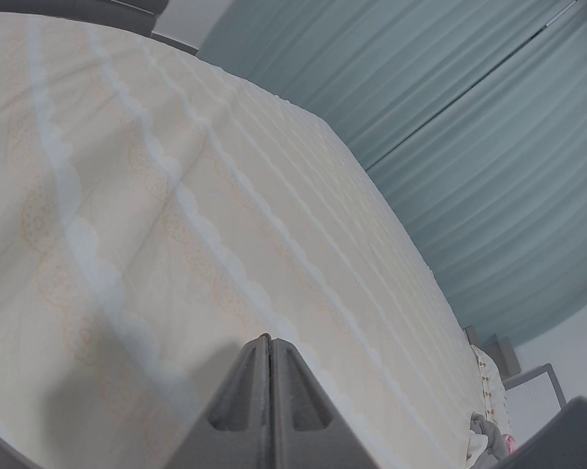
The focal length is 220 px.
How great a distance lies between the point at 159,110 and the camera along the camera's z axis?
6.89 inches

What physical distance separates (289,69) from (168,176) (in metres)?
1.584

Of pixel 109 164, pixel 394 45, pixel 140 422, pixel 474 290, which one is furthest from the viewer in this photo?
pixel 474 290

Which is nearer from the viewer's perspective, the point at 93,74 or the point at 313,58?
the point at 93,74

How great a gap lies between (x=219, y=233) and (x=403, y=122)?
1352 millimetres

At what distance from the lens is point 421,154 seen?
1.148 metres

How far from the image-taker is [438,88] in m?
1.002

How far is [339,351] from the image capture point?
0.186m

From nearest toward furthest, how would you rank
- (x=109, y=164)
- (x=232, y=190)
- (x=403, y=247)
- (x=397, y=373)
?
(x=109, y=164)
(x=232, y=190)
(x=397, y=373)
(x=403, y=247)

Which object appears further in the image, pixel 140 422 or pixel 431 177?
pixel 431 177

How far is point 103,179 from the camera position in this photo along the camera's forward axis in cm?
10.5

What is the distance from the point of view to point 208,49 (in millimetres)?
1503

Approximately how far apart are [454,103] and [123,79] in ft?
4.805

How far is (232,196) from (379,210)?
2.038 feet

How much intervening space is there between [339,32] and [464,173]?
1.123m

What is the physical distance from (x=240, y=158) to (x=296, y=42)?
1570 millimetres

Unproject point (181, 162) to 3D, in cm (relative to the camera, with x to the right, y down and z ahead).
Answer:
(-8.9, -5.8, 16.4)

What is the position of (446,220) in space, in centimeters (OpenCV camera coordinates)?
(88.8, -7.7, 118.7)

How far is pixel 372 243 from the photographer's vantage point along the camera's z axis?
0.443m

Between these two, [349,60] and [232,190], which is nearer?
[232,190]

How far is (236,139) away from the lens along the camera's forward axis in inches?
10.14

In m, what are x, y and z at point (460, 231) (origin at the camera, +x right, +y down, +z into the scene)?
(0.979, -0.015, 1.169)

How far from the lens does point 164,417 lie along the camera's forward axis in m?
0.072
